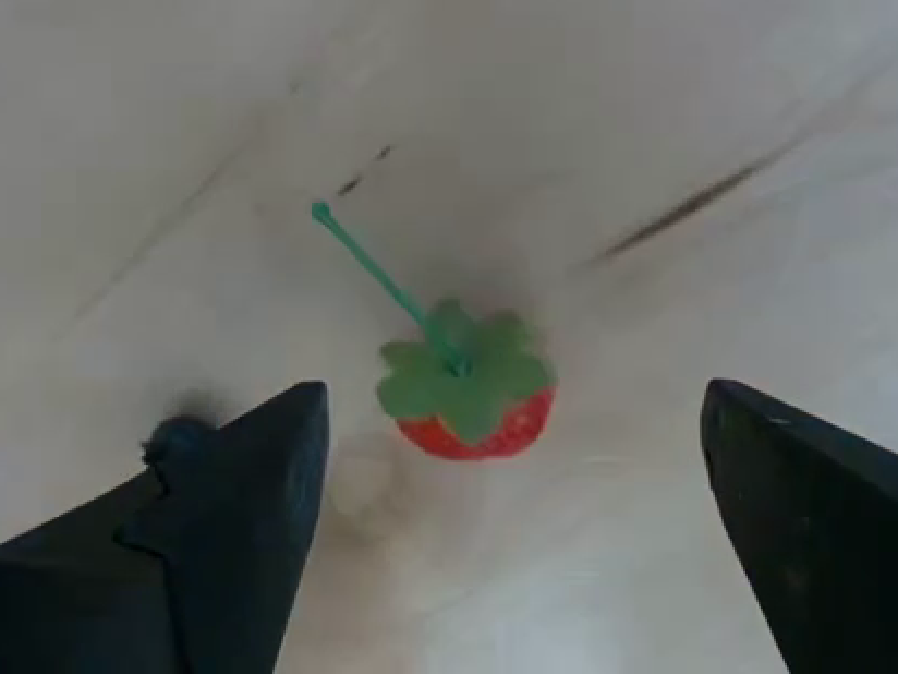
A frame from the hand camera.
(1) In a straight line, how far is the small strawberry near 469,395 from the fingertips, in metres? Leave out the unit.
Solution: 0.007
